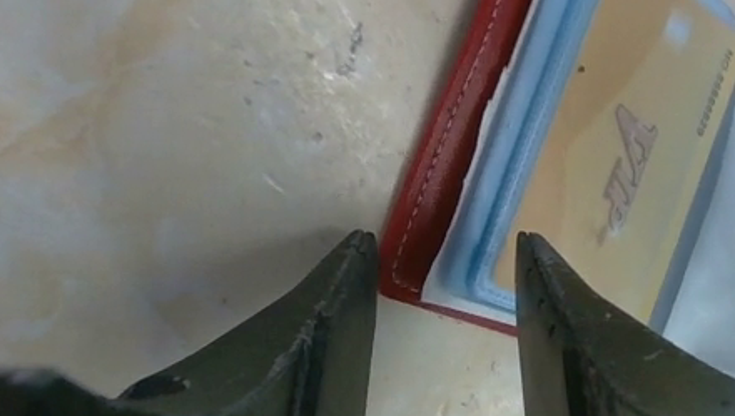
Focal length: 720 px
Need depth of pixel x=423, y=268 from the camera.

6.4in

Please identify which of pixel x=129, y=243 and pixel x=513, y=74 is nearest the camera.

Pixel x=129, y=243

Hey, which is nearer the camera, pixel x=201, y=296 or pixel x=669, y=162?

Pixel x=201, y=296

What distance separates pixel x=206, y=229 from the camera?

5.6in

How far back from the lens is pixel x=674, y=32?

6.8in

